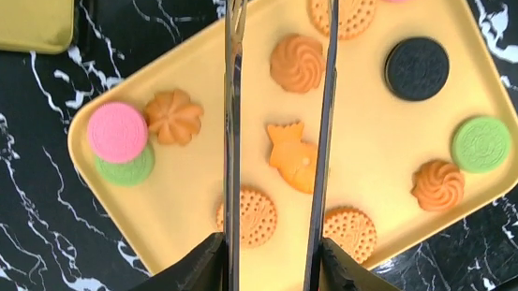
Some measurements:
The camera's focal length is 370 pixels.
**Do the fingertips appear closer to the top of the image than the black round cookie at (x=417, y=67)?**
no

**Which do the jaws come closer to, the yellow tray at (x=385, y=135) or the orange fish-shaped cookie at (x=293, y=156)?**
orange fish-shaped cookie

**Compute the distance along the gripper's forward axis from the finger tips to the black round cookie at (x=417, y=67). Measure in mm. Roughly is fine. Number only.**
163

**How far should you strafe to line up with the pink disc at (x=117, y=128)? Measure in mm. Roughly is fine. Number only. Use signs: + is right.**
-115

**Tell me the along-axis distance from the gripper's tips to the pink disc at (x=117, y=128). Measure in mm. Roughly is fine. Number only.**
126

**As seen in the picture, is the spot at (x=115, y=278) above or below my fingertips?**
below

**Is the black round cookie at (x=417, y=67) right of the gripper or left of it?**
right

